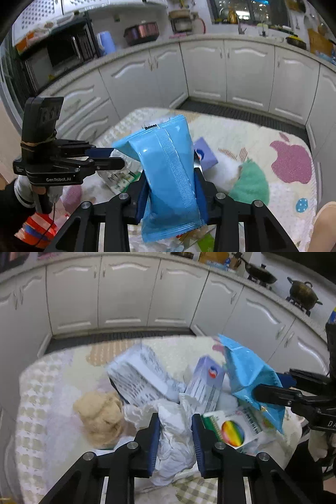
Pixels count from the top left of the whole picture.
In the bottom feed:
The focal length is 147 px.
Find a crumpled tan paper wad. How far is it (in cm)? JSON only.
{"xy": [99, 416], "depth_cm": 14.6}
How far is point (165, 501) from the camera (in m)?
0.13
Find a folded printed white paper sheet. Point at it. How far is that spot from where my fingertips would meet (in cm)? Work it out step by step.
Where the fingertips would meet: pixel (175, 421), depth ≈ 13.1 cm
Folded printed white paper sheet: pixel (142, 378), depth ≈ 18.5 cm
Forward = object depth - fingertip depth = 18.5 - 13.1 = 5.4 cm
Right of the fingertips ≈ -4.2 cm
Down from the fingertips ≈ -4.2 cm
Distance = sqrt(forward^2 + right^2 + down^2) = sqrt(5.4^2 + (-4.2)^2 + (-4.2)^2) = 8.0 cm
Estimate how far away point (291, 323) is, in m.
0.56
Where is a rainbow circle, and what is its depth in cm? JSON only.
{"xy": [235, 430], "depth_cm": 15.2}
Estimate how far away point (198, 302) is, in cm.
128.0
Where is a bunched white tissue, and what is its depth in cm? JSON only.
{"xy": [175, 442], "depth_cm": 10.9}
